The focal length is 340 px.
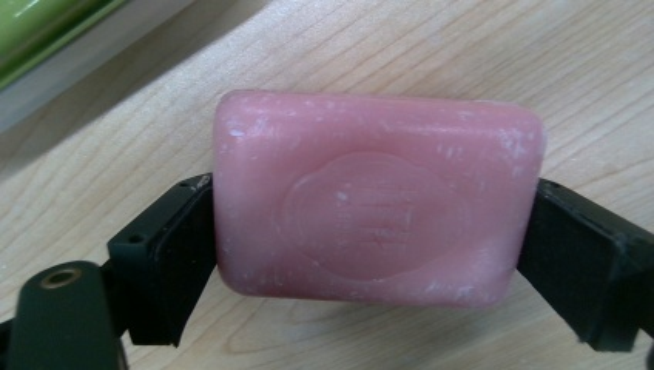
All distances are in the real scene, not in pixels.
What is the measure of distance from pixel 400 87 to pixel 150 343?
0.089 m

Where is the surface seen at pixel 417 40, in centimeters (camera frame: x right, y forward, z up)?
(2.6, 9.4, 4.1)

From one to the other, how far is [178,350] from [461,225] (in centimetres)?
11.6

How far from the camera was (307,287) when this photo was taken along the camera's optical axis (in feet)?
0.247

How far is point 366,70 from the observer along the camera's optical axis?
9.7 centimetres

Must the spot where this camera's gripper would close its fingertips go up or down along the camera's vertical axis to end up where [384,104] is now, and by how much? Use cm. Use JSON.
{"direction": "up", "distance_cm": 2.3}

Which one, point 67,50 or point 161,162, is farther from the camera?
point 161,162

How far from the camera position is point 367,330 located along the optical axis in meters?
0.122

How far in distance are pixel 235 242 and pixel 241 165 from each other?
18mm

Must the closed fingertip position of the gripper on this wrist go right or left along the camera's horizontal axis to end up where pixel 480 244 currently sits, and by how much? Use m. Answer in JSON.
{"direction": "right", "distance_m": 0.022}

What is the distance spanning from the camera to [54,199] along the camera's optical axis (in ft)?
0.363

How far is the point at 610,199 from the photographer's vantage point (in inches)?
4.15

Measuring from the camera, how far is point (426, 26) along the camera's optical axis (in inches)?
3.66

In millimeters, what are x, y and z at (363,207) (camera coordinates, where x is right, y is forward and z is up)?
(8, 68, -5)

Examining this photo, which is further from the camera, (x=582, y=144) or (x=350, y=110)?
(x=582, y=144)

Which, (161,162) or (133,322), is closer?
(133,322)

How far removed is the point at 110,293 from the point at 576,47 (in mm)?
129

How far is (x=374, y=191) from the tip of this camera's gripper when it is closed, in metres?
0.045

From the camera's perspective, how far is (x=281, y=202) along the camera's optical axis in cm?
6.9

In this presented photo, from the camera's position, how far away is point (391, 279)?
0.243 ft

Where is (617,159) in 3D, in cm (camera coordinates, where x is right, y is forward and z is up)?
(9.0, 10.2, 0.8)

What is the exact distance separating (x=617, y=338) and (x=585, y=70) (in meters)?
0.072

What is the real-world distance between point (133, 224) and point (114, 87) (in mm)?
54

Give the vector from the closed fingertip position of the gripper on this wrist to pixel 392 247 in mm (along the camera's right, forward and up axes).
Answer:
(4, -41, -7)

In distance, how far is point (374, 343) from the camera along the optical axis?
12.4cm
